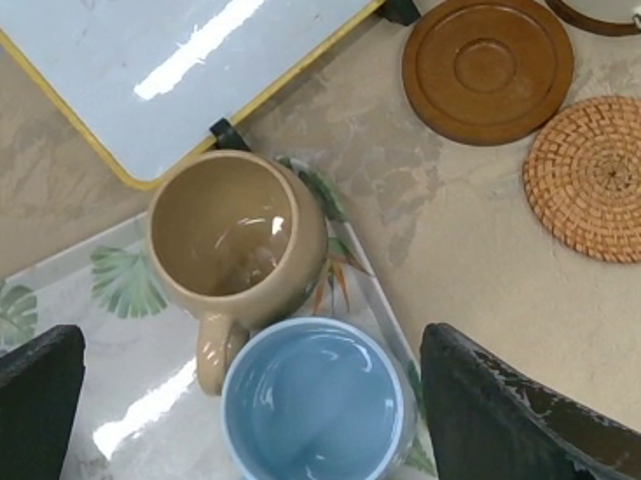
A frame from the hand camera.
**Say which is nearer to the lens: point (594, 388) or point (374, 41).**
Point (594, 388).

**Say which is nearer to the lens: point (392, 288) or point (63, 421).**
Point (63, 421).

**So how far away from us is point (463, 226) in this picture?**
43.5 centimeters.

